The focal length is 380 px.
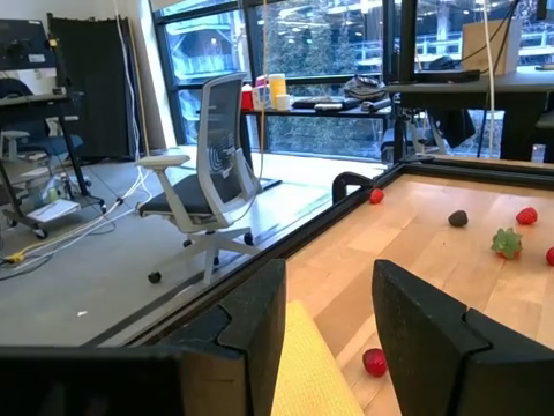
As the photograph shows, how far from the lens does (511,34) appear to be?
43.04 inches

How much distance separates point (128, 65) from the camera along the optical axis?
4.036 meters

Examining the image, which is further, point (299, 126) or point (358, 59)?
point (299, 126)

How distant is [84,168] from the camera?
14.587ft

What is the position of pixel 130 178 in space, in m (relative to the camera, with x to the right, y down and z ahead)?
(-1.550, -0.314, 4.060)

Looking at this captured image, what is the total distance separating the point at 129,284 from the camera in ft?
6.991

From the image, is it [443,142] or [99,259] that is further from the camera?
[443,142]

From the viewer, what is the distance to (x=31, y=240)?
285.0 centimetres

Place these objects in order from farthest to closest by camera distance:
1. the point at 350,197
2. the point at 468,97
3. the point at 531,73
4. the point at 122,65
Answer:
the point at 122,65 > the point at 531,73 > the point at 468,97 > the point at 350,197

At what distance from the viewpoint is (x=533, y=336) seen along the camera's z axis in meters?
0.328

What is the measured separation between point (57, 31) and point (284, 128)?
2459 millimetres

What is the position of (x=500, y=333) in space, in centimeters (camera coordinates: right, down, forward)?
(3.8, 2.1, 6.1)

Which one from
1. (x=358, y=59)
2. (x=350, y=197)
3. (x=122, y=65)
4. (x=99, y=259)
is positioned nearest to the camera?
(x=350, y=197)

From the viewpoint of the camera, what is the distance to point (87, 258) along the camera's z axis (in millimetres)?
2495

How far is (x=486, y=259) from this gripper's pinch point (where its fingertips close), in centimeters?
42.8

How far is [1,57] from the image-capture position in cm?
307.9

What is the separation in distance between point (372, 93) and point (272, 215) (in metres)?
1.164

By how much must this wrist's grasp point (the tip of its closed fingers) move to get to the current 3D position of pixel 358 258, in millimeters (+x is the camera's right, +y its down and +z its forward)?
(92, 47, 382)

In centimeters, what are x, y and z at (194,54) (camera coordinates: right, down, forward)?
(-96.0, -179.2, 442.4)

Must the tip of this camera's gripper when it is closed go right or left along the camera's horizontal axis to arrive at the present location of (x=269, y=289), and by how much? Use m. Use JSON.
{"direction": "left", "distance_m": 0.018}

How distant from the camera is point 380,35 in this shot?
135.31 inches

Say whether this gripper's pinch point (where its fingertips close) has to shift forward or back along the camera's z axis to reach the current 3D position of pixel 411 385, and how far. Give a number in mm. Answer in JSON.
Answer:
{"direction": "back", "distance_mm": 32}

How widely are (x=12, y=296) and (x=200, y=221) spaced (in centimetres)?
122.5

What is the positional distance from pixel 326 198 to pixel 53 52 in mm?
2624

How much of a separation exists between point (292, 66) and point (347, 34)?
2.134 feet

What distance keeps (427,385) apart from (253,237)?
2.512 m
